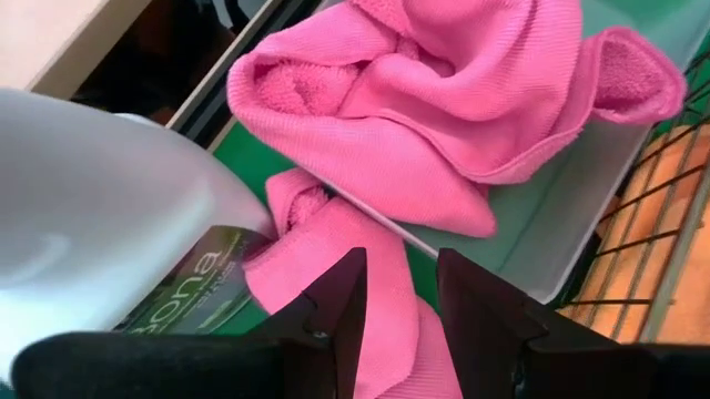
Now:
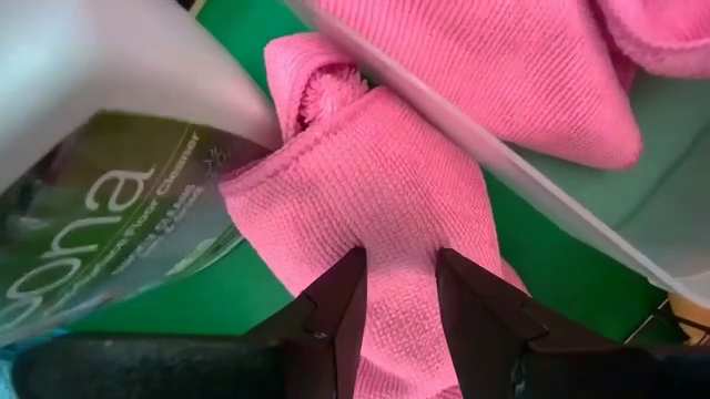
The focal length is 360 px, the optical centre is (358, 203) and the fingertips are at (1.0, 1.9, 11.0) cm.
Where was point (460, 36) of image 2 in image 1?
[375, 174]
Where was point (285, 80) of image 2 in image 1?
[279, 201]
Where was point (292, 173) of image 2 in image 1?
[284, 254]
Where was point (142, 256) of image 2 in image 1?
[198, 306]
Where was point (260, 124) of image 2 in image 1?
[266, 225]
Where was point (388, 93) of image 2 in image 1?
[340, 201]
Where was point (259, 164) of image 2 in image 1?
[267, 249]
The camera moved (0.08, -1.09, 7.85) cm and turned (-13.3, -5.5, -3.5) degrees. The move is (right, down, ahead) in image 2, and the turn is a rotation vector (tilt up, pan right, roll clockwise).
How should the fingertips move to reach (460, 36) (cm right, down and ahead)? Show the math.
In image 1: (375, 174)
Lens distortion: small
Corrected for the turn = (375, 174) rotated by (13.3, 5.5, 3.5) degrees = (416, 88)
Parallax in y = 88 - 36 = 52 px
Pixels from centre = 88 - 203 = -115 px
Depth = (focal length * move down - pixels from centre * move ahead) / parallax = (360 * (-1.09) - (-115) * 7.85) / 52 = (-392.4 - (-902.75)) / 52 = 510.35 / 52 = 9.8 cm
Right of the camera = (x - centre x) * depth / focal length = (460 - 358) * 9.8 / 360 = 2.8 cm
Down from the camera = (y - centre y) * depth / focal length = (36 - 203) * 9.8 / 360 = -4.5 cm
Offset = (right, down, depth) - fingertips = (2.8, -4.5, 9.8) - (1.0, 1.9, 11.0) = (1.8, -6.4, -1.2) cm
Between the fingers? no
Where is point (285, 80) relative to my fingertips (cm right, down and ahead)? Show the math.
In image 1: (279, 201)
Lens distortion: small
Corrected for the turn = (279, 201) rotated by (13.3, 5.5, 3.5) degrees = (316, 113)
Parallax in y = 113 - 80 = 33 px
Pixels from centre = 113 - 203 = -90 px
Depth = (focal length * move down - pixels from centre * move ahead) / parallax = (360 * (-1.09) - (-90) * 7.85) / 33 = (-392.4 - (-706.5)) / 33 = 314.1 / 33 = 9.5 cm
Right of the camera = (x - centre x) * depth / focal length = (285 - 358) * 9.5 / 360 = -1.9 cm
Down from the camera = (y - centre y) * depth / focal length = (80 - 203) * 9.5 / 360 = -3.2 cm
Offset = (right, down, depth) - fingertips = (-1.9, -3.2, 9.5) - (1.0, 1.9, 11.0) = (-2.9, -5.1, -1.5) cm
Between the fingers? no
